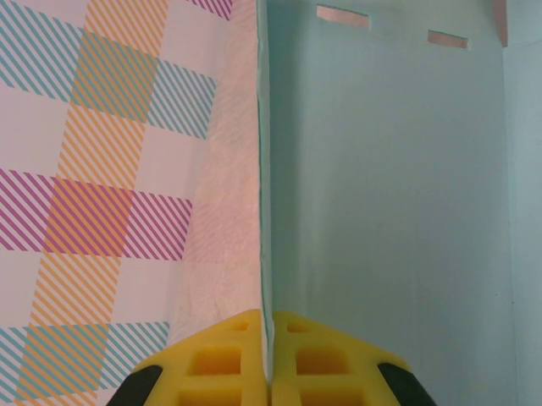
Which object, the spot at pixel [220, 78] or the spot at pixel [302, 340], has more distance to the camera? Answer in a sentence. Of the spot at pixel [220, 78] and the spot at pixel [302, 340], the more distant from the viewpoint is the spot at pixel [220, 78].
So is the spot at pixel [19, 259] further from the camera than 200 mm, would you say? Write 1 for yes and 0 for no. 1
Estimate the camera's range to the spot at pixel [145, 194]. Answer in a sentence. The range from the camera to the spot at pixel [145, 194] is 436 mm.
